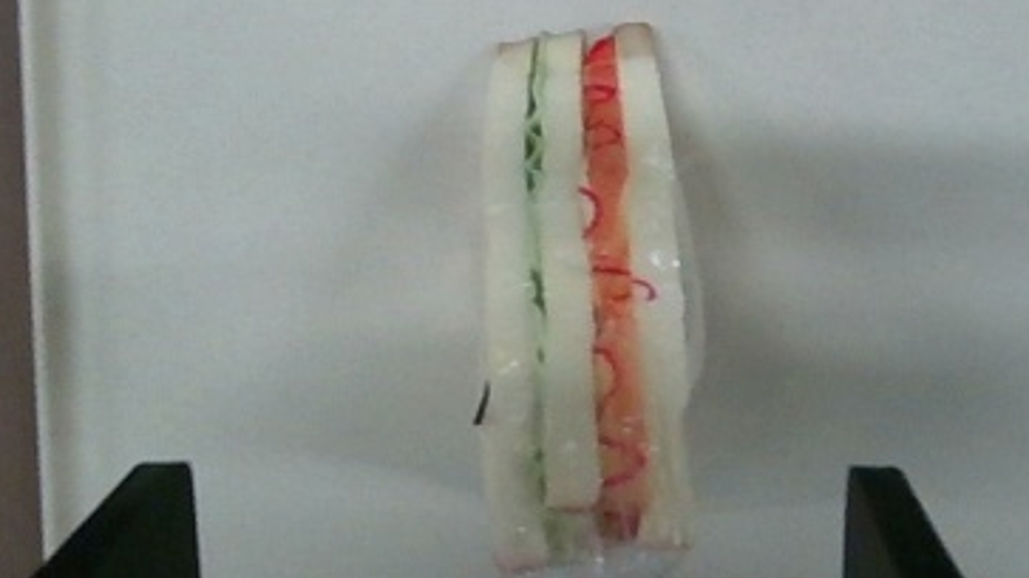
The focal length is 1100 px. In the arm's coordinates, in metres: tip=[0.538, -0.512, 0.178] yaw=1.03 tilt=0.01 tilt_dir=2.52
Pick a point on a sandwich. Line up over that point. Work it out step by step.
Sandwich: at (591, 298)
Going straight down, the gripper lands at: (559, 267)
Offset right in the image ≈ 0.007 m
Offset up in the image ≈ -0.006 m
Image right, in the arm's axes = (cos(yaw), sin(yaw)) = (cos(1.03), sin(1.03)) = (0.515, 0.857)
Image up, in the arm's axes = (-sin(yaw), cos(yaw)) = (-0.857, 0.515)
Move = offset right × image right + offset up × image up = 0.007 × (0.515, 0.857) + (-0.006) × (-0.857, 0.515) = (0.009, 0.003) m
New position = tip + move = (0.538, -0.512) + (0.009, 0.003) = (0.547, -0.509) m
Distance to move = √(0.009² + 0.003²) = 0.009 m
Already lined up (within 0.02 m)? 0.009 < 0.02, so yes
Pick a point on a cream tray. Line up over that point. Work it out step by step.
Cream tray: at (239, 168)
Going straight down, the gripper lands at: (559, 267)
Offset right in the image ≈ -0.100 m
Offset up in the image ≈ 0.015 m
Image right, in the arm's axes = (cos(yaw), sin(yaw)) = (cos(1.03), sin(1.03)) = (0.515, 0.857)
Image up, in the arm's axes = (-sin(yaw), cos(yaw)) = (-0.857, 0.515)
Move = offset right × image right + offset up × image up = -0.100 × (0.515, 0.857) + 0.015 × (-0.857, 0.515) = (-0.064, -0.078) m
New position = tip + move = (0.538, -0.512) + (-0.064, -0.078) = (0.474, -0.590) m
Distance to move = √((-0.064)² + (-0.078)²) = 0.101 m
Already lined up (within 0.02 m)? 0.101 ≥ 0.02, so no
